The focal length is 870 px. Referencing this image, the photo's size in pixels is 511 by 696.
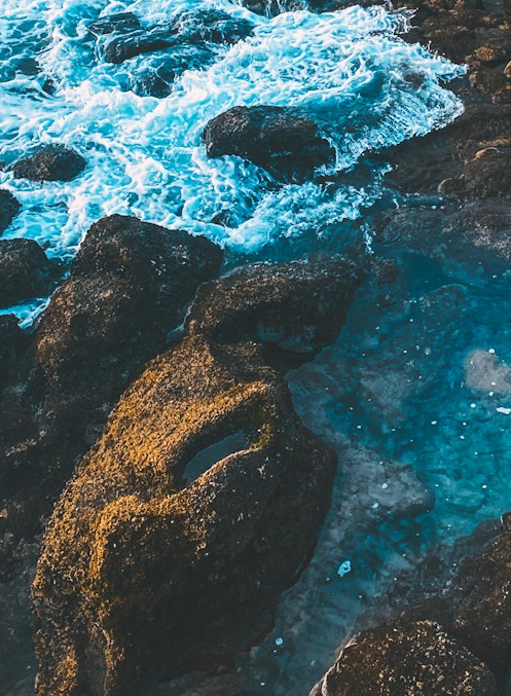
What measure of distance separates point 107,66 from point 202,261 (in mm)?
4690

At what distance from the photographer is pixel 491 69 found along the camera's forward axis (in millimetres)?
11995

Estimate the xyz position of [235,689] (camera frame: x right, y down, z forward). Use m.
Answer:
(-0.15, 2.79, 7.68)

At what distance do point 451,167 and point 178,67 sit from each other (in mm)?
4752

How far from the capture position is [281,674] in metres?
7.70

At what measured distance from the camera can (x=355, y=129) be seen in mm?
11830

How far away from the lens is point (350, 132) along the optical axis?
11.8 m

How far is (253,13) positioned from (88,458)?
832 centimetres

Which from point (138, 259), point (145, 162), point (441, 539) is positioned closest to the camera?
point (441, 539)

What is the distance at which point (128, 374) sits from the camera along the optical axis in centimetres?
973

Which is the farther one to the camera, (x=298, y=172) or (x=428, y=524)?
(x=298, y=172)

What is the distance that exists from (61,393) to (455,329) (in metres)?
4.41

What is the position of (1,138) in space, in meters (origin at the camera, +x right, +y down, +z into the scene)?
(-3.76, -3.11, 12.68)

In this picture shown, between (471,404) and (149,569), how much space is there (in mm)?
3649

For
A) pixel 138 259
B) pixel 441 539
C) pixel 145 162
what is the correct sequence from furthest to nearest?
pixel 145 162 > pixel 138 259 > pixel 441 539

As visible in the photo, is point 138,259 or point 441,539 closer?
point 441,539

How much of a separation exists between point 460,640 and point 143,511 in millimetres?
2881

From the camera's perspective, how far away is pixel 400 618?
776cm

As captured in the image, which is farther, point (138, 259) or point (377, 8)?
point (377, 8)

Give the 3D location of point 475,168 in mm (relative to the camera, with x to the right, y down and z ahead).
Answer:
(2860, -2330, 10927)

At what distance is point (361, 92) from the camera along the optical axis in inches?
481

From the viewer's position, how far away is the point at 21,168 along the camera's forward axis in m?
12.1

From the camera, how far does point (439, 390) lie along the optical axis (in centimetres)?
926
